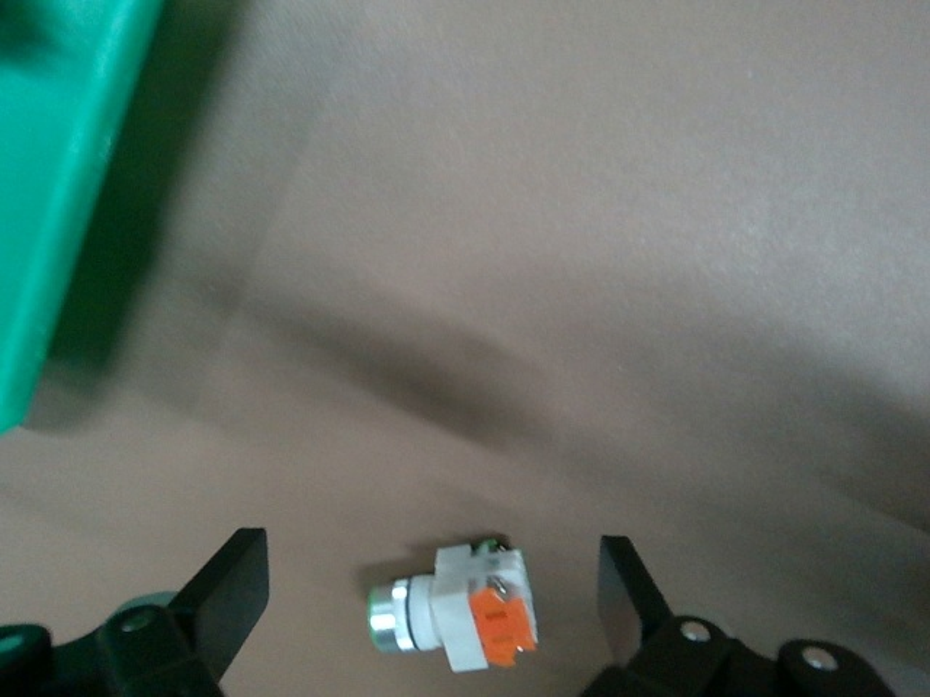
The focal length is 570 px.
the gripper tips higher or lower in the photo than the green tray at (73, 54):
Lower
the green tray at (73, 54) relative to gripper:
Left 114 millimetres, up 155 millimetres, forward 24 millimetres
